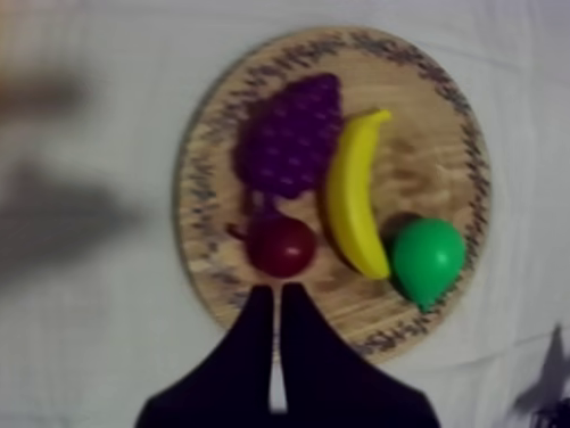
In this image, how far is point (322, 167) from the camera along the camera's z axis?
0.344 meters

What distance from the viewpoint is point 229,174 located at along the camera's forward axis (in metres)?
0.358

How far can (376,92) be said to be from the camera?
1.307ft

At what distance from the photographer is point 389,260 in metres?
0.417

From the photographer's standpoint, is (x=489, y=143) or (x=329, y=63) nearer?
(x=329, y=63)

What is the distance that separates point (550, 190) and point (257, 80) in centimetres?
40.4

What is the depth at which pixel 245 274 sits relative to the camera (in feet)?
1.207

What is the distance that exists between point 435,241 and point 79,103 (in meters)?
0.324

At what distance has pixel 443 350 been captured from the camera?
454 millimetres

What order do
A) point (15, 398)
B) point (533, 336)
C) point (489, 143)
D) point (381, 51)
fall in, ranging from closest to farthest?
point (15, 398) → point (381, 51) → point (489, 143) → point (533, 336)

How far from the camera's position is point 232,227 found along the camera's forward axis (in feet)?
1.188

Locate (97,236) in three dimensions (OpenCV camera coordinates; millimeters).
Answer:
(-153, 18, 336)

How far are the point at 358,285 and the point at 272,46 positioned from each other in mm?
232

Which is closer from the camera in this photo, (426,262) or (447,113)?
(426,262)

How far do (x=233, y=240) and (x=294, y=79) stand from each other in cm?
14.7

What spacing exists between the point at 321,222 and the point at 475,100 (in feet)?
0.756

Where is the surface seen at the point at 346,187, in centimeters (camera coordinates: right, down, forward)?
(5.0, -2.2, 35.8)

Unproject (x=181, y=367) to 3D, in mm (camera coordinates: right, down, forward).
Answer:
(-90, 135, 363)

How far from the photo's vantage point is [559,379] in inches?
21.30

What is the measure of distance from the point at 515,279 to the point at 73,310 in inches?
19.21

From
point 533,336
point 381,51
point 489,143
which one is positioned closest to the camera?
point 381,51

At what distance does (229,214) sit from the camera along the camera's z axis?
36.1 centimetres

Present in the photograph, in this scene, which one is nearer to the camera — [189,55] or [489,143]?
[189,55]
